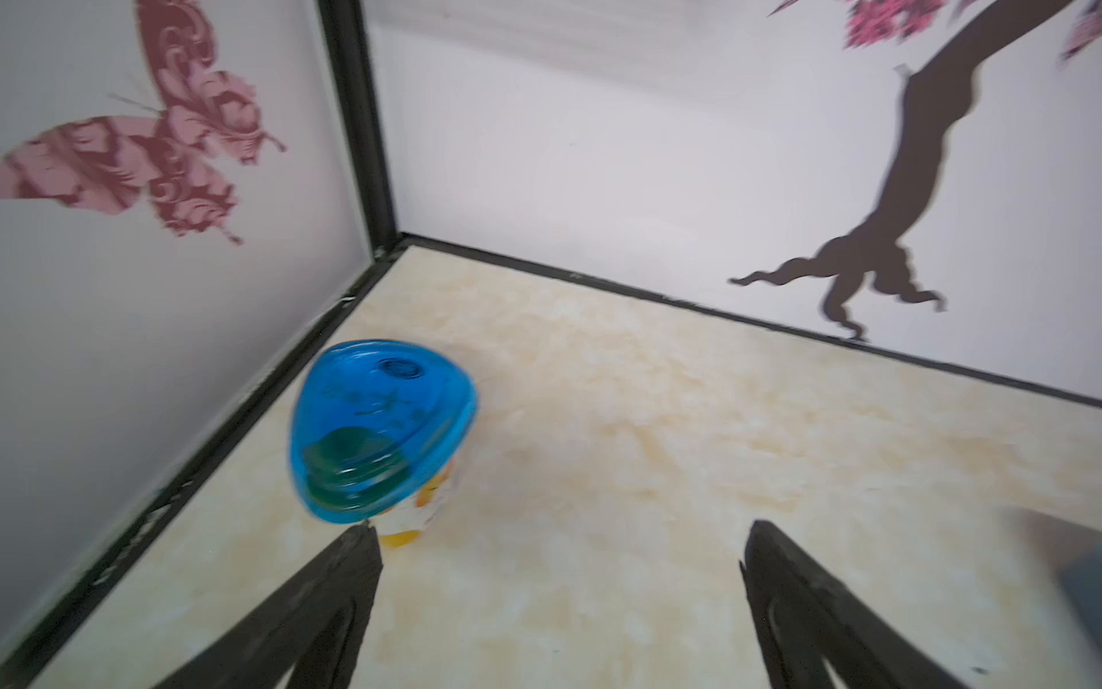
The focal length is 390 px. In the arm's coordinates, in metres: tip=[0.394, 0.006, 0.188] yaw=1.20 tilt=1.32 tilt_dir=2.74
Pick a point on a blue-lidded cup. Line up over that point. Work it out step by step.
Blue-lidded cup: at (388, 403)
Going straight down, the gripper lands at: (517, 686)
Gap right in the image ≈ -0.078 m
Gap up in the image ≈ 0.088 m
Image right, in the arm's axes = (cos(yaw), sin(yaw)) = (cos(1.20), sin(1.20)) = (0.362, 0.932)
Image up, in the arm's axes = (-sin(yaw), cos(yaw)) = (-0.932, 0.362)
Move = gap right * image right + gap up * image up = -0.078 * (0.362, 0.932) + 0.088 * (-0.932, 0.362) = (-0.110, -0.041) m
Goal = tip + move = (0.394, 0.006) + (-0.110, -0.041) = (0.284, -0.035) m
Distance to move = sqrt((-0.110)^2 + (-0.041)^2) = 0.117 m
Lined up before the move (within 0.02 m)? 0.117 >= 0.02, so no
